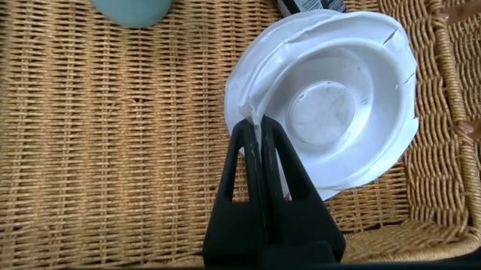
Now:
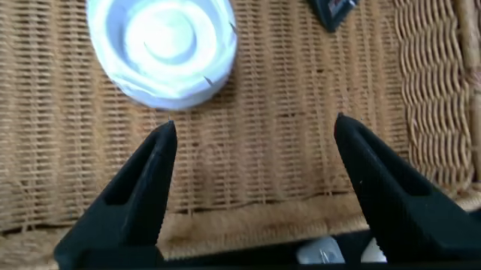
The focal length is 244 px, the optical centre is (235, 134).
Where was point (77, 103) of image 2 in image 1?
[105, 149]
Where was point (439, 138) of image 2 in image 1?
[434, 182]
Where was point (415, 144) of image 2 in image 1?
[413, 186]
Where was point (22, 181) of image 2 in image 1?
[49, 224]
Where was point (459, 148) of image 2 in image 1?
[453, 192]
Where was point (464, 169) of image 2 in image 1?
[460, 213]
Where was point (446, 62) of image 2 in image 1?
[436, 114]
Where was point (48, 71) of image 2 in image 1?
[80, 120]
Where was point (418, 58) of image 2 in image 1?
hidden
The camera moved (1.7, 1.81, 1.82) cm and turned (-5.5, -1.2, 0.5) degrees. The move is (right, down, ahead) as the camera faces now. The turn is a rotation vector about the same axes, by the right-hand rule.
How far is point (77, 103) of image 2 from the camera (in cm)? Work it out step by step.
In image 1: (105, 149)
Lens distortion: small
With the camera's turn undone = (105, 149) rotated by (5.5, 1.2, -0.5) degrees = (112, 127)
Shift in x = 112 − 77 = 35 px
Pixels from centre = 112 − 235 = -123 px
Depth = (focal length × move right − pixels from centre × move ahead) ÷ shift = (244 × 1.7 − (-123) × 1.82) ÷ 35 = (414.8 − (-223.86)) ÷ 35 = 638.66 ÷ 35 = 18.2 cm
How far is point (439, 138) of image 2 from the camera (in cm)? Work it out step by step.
In image 1: (434, 182)
Lens distortion: small
With the camera's turn undone = (434, 182) rotated by (5.5, 1.2, -0.5) degrees = (440, 157)
Shift in y = 157 − 138 = 19 px
Pixels from centre = 157 − 134 = 23 px
Depth = (focal length × move down − pixels from centre × move ahead) ÷ shift = (244 × 1.81 − 23 × 1.82) ÷ 19 = (441.64 − 41.86) ÷ 19 = 399.78 ÷ 19 = 21.0 cm
